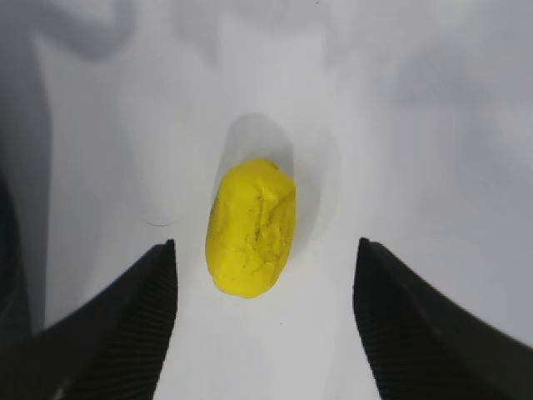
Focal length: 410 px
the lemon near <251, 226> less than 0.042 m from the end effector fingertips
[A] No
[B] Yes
A
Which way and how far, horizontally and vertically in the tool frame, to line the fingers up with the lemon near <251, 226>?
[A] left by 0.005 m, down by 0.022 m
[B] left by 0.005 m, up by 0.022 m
A
